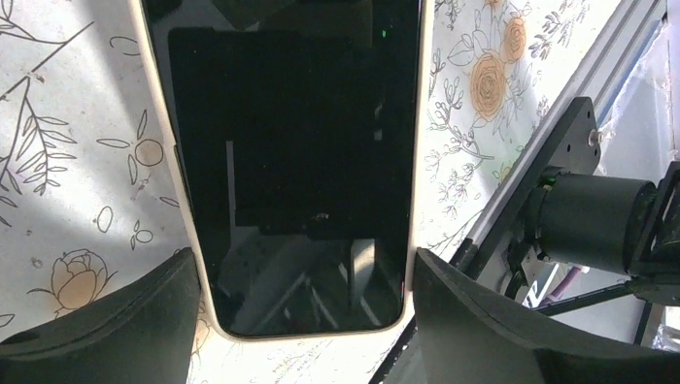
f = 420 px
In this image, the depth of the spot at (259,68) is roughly 11.3 cm.
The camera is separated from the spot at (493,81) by 26.6 cm.
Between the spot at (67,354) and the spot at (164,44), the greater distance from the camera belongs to the spot at (164,44).
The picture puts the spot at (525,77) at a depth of 29.1 cm.
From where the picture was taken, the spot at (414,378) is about 25.0 cm away.
